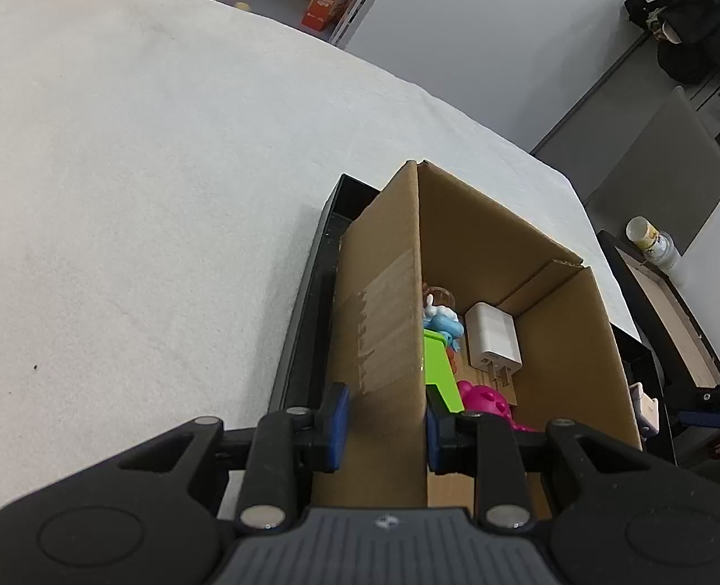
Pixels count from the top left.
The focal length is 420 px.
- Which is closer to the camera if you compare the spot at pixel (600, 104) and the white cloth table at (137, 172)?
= white cloth table at (137, 172)
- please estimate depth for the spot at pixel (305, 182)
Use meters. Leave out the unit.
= 0.34
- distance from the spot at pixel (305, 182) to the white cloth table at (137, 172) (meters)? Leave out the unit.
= 0.14
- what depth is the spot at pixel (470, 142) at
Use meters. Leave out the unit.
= 0.58
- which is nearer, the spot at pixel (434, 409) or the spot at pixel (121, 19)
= spot at pixel (434, 409)
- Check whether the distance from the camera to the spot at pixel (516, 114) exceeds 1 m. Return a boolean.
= true
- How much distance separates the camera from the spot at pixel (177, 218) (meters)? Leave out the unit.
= 0.25
